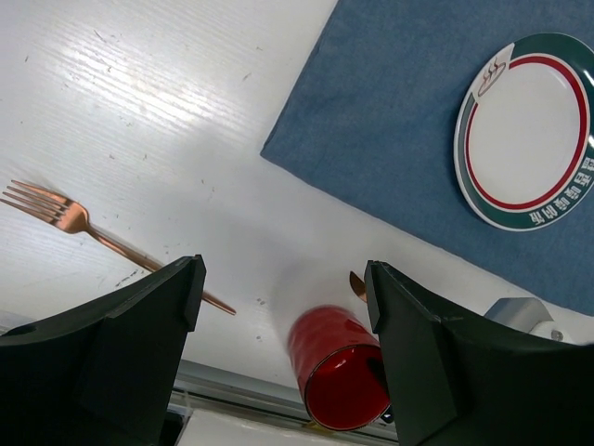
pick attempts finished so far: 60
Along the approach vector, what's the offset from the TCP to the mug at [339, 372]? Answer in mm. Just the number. 40
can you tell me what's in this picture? a gripper is over a white surface with a copper fork, a red mug, and a green-rimmed plate sitting on a blue cloth.
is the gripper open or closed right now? it's open
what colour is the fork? copper
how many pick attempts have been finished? 60 pick attempts have been finished so far.
